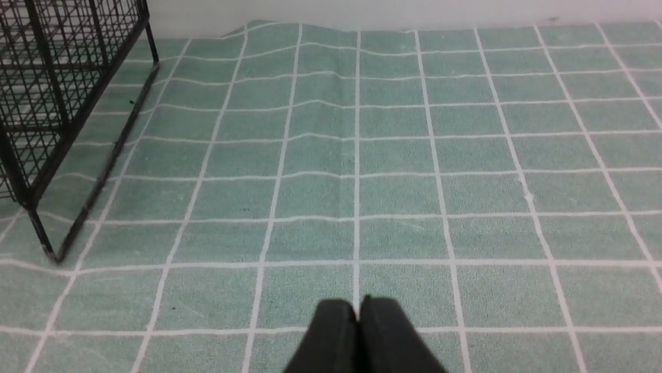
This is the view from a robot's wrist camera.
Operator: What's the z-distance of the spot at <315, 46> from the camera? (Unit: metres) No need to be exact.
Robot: 0.56 metres
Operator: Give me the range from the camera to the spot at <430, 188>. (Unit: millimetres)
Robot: 408 millimetres
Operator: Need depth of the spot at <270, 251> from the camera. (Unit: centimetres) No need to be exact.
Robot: 37 centimetres
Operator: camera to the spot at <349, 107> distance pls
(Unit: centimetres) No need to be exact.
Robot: 49 centimetres
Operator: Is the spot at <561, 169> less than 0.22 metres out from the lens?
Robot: No
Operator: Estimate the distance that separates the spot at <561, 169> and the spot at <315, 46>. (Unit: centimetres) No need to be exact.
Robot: 23 centimetres
